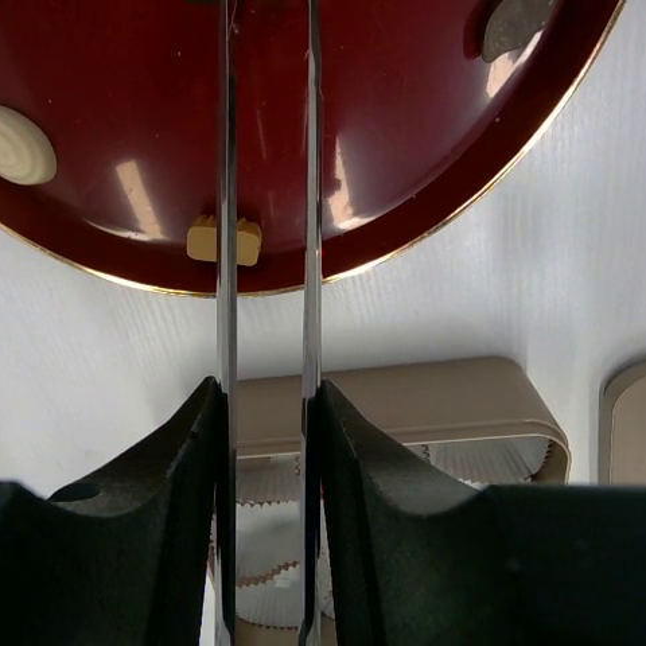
Judging by the photo, are the gripper fingertips left of the cream round candy or right of it?
Answer:
right
How must the red plate at 115,77 translate in the camera frame (left/right, up/down, forward/back) to arrive where the cream round candy at 11,144 is? Give it in millimeters. A rough figure will do.
Answer:
44 to the left, 27 down and 1 forward
